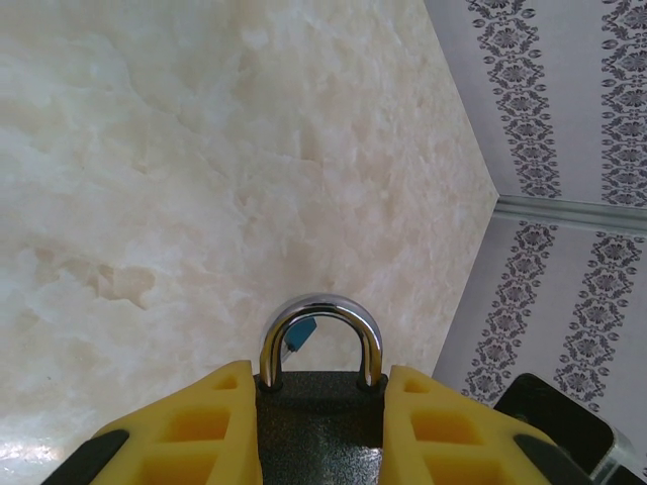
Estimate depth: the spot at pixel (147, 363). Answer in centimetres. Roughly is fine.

Roughly 29 centimetres from the viewpoint.

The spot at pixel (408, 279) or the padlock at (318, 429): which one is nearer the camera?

It's the padlock at (318, 429).

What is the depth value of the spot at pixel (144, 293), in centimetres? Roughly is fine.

The camera is 28 centimetres from the spot at pixel (144, 293).

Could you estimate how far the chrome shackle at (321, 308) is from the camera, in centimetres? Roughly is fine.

The depth is 8 centimetres.

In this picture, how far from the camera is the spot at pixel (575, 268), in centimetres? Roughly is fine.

Looks like 72 centimetres.

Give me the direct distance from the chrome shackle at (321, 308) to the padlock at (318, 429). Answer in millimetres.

Estimated: 27 millimetres.

